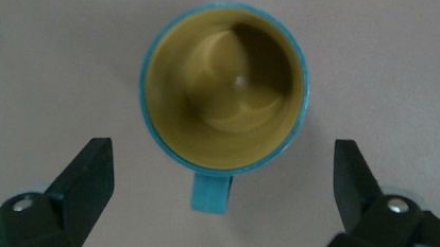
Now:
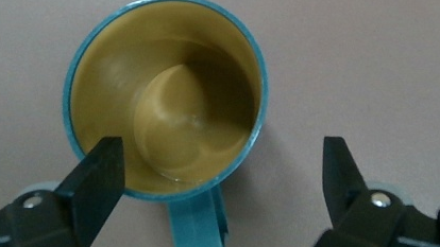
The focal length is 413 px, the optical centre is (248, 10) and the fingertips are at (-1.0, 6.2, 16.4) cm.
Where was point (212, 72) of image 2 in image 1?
[257, 39]
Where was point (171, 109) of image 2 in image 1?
[218, 68]
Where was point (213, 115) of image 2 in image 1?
[254, 78]
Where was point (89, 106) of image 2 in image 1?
[156, 72]
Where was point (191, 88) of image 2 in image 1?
[237, 51]
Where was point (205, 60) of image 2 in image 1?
[252, 30]
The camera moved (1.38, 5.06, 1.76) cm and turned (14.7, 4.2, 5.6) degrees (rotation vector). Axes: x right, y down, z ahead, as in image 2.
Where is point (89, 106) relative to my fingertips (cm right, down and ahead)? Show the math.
Same point in image 1: (156, 72)
Lens distortion: small
Corrected for the turn = (156, 72) rotated by (-14.7, -4.2, -5.6) degrees = (127, 201)
Parallax in y = 201 - 106 = 95 px
Pixels from centre = 201 - 10 = 191 px
Depth = (focal length × move down - pixels from centre × move ahead) / parallax = (413 × 5.06 - 191 × 1.76) / 95 = (2089.78 - 336.16) / 95 = 1753.62 / 95 = 18.5 cm
Right of the camera = (x - centre x) × depth / focal length = (89 - 248) × 18.5 / 413 = -7.1 cm
Down from the camera = (y - centre y) × depth / focal length = (106 - 10) × 18.5 / 413 = 4.3 cm
Offset = (right, down, depth) - fingertips = (-7.1, 4.3, 18.5) - (-1.0, 6.2, 16.4) = (-6.1, -1.9, 2.1) cm
Would the fingertips close on that exact spot? no
